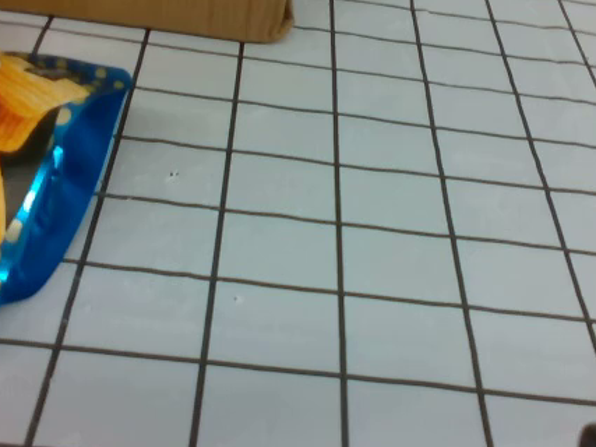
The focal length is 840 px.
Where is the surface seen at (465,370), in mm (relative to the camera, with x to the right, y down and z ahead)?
(59, 52, 298)

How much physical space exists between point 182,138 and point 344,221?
82 millimetres

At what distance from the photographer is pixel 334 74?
43.1cm

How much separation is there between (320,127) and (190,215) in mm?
89

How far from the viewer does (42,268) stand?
0.288 meters

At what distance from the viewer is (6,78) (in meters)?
0.288

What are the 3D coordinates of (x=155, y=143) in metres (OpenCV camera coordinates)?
(-0.061, -0.034, 0.365)

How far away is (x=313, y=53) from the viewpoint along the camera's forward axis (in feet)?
1.449

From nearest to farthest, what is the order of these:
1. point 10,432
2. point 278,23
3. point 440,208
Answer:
point 10,432
point 440,208
point 278,23

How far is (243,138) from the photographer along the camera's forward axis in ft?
1.239

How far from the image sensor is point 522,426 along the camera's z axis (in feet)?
0.933

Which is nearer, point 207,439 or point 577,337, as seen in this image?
point 207,439

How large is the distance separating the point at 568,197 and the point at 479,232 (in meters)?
0.057

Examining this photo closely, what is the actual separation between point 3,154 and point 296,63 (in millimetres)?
194

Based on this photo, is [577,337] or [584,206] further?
[584,206]

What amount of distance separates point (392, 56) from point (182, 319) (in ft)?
0.720

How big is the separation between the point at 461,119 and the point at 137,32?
16.6 centimetres

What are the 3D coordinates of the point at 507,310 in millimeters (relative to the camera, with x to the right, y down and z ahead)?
(80, 34, 325)

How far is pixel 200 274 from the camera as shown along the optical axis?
312 millimetres

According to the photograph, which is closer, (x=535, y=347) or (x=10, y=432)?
(x=10, y=432)

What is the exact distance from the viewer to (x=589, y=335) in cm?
32.2

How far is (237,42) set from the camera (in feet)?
1.437

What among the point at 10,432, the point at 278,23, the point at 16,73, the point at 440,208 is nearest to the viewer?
the point at 10,432
